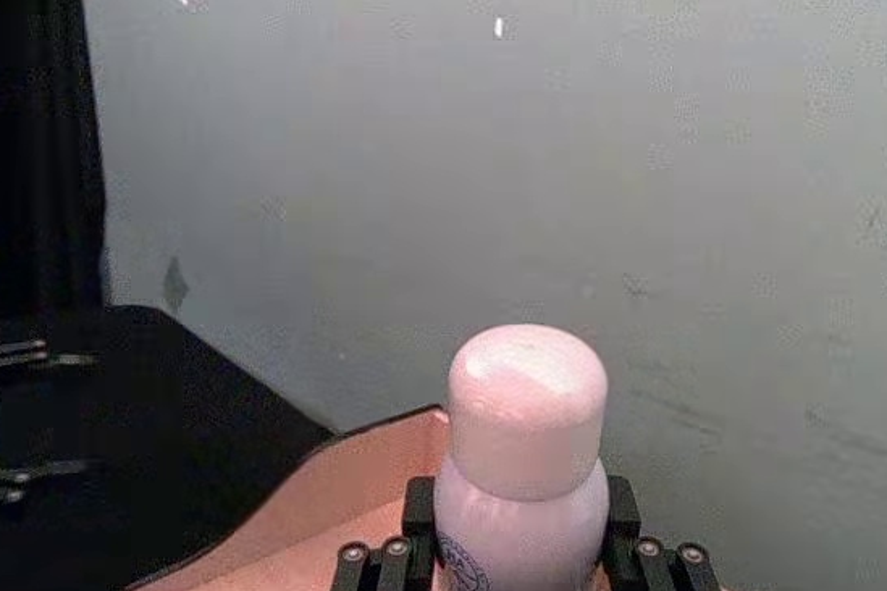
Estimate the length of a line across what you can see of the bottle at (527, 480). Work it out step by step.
Actual span ≈ 3.8 cm
Edge pixels: (436, 482), (606, 480)
Apparent span = √((606 - 436)² + (482 - 480)²) = 170 px
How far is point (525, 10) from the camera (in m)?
0.386
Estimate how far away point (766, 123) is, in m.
0.308
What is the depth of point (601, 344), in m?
0.394
